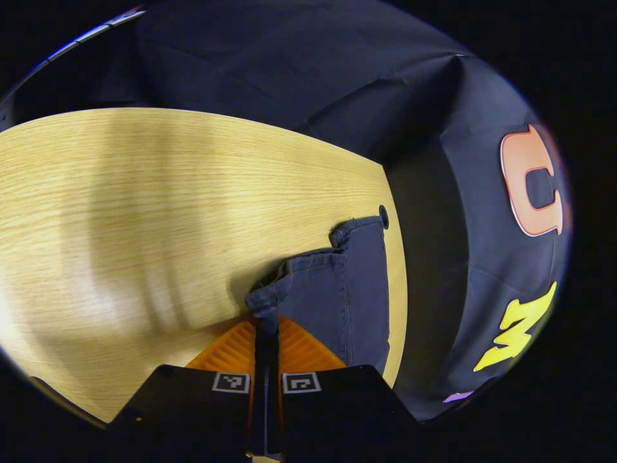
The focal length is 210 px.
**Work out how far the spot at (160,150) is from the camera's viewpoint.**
roughly 0.123 m

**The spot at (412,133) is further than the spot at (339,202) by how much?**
roughly 0.209 m

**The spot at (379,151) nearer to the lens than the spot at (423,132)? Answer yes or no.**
no

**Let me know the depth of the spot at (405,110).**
roughly 0.499 m

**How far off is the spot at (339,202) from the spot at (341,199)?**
roughly 0.011 m

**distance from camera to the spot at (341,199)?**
roughly 0.321 m

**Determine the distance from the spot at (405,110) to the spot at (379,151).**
roughly 0.197 m

